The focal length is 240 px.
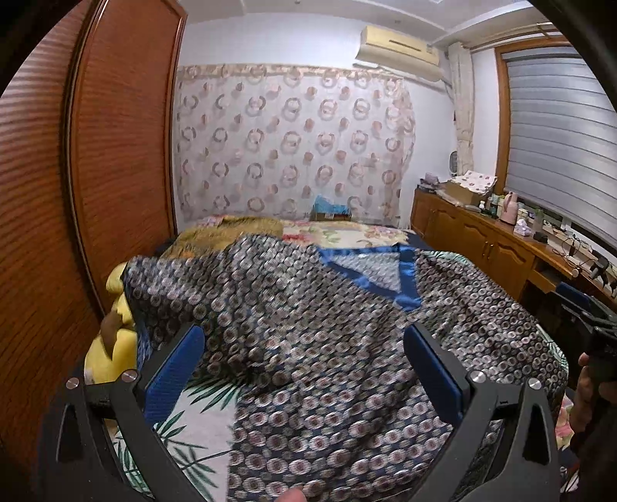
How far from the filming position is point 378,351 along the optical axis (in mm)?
250

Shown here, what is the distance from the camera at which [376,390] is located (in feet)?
0.62

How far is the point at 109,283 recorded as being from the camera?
1.492ft

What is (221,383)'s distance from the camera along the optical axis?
231mm

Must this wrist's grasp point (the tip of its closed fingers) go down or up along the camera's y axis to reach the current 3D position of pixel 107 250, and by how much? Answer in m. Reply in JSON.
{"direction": "up", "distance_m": 0.069}

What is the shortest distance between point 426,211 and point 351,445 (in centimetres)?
235.1

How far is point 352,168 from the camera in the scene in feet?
6.94

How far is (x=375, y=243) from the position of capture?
4.488ft

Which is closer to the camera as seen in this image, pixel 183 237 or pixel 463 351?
pixel 463 351

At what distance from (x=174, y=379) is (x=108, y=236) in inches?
35.60

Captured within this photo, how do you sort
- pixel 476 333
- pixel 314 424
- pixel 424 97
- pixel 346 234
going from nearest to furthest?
pixel 314 424
pixel 476 333
pixel 346 234
pixel 424 97

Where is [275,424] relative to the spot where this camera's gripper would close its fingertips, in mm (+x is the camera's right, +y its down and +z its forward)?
(-24, 115, 47)

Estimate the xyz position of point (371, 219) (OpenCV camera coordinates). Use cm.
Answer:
(70.6, -39.9, 231.4)

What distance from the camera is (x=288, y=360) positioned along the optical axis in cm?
24.0

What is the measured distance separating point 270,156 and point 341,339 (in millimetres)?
2056

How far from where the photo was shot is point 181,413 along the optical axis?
0.604ft

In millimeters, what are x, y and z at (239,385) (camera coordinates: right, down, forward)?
(-67, 136, 227)

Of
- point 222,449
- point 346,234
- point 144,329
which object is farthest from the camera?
point 346,234

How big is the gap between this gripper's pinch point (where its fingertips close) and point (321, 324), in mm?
192

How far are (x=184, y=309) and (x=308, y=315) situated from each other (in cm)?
16.6

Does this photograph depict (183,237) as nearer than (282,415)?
No

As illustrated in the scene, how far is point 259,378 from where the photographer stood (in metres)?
0.22

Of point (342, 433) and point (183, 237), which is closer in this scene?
point (342, 433)

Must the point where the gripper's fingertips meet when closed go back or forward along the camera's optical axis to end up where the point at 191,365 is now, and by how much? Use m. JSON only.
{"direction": "back", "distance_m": 0.039}

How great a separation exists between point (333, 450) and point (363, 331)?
0.17m

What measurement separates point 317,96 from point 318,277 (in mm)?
2067

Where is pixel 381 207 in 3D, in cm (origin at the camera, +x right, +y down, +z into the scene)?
(79.6, -52.2, 226.9)
